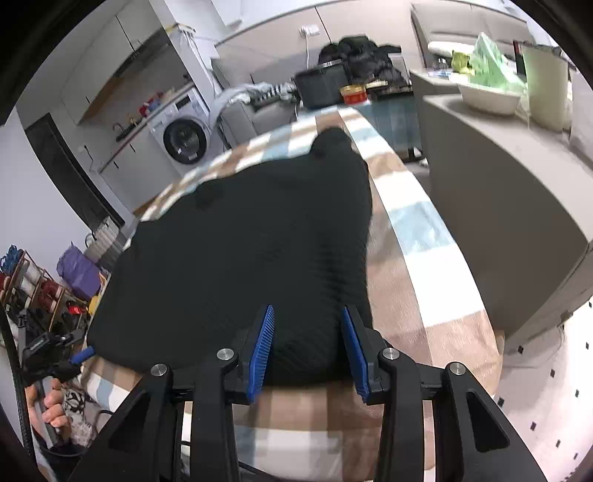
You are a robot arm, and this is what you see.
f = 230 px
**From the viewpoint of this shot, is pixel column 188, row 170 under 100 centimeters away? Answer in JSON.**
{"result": false}

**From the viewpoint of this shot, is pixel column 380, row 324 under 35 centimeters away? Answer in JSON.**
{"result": true}

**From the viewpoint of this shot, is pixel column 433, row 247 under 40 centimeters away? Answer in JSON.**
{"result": true}

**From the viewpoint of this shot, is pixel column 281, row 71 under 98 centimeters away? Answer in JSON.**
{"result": false}

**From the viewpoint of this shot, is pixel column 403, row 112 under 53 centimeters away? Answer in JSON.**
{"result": false}

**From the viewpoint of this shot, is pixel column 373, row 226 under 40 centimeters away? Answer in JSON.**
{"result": true}

